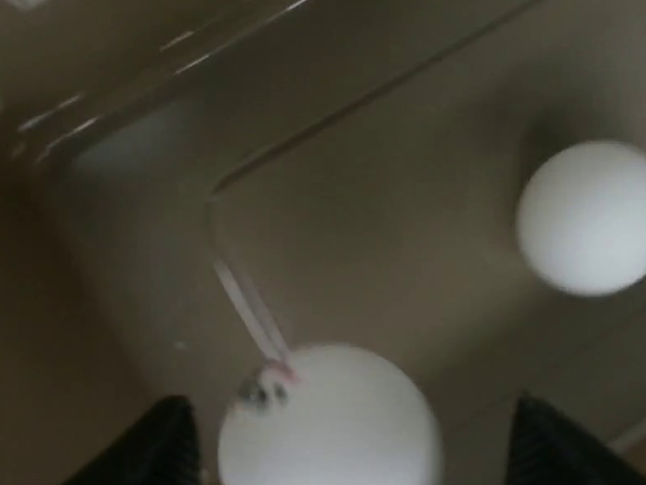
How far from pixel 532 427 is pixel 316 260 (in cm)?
11.7

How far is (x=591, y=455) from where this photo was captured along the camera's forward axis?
0.093 metres

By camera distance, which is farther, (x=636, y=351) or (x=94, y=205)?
(x=636, y=351)

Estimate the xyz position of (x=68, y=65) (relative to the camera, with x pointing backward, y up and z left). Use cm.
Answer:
(-18.3, 4.2, 6.1)

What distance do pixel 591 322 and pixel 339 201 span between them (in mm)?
90

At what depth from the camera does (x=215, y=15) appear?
203 millimetres

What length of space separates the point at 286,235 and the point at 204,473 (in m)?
0.071

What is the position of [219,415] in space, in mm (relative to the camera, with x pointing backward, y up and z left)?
(-211, -49, 29)

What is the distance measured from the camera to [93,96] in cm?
20.0

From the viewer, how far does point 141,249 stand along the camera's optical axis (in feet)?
0.671

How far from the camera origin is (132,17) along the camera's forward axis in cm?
18.0

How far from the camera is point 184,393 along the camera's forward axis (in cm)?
20.8

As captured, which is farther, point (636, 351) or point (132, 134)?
point (636, 351)

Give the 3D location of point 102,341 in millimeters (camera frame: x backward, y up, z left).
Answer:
(-199, -26, 58)

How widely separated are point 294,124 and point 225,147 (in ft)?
0.066

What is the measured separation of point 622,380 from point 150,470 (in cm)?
18.8

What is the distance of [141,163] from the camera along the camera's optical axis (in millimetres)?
203

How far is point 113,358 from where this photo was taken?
201 millimetres

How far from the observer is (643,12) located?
0.232 meters

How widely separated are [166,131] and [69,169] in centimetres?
2.7
